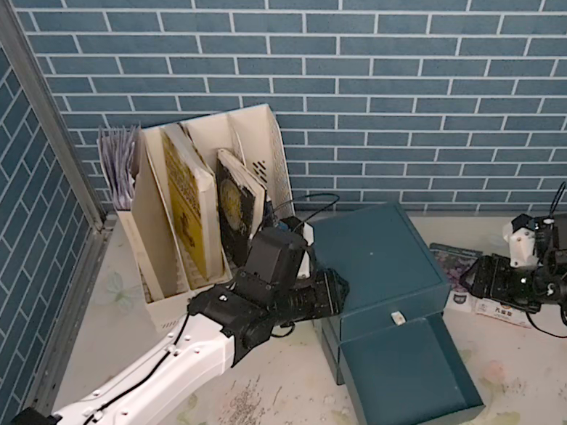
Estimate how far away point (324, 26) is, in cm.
93.0
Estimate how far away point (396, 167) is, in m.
1.178
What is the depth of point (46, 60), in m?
0.976
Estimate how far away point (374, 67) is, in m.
0.993
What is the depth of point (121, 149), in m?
0.917
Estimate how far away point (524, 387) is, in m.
0.967
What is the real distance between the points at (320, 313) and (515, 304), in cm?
31.7
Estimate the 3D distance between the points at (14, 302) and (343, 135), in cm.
69.6
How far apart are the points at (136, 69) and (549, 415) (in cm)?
97.6
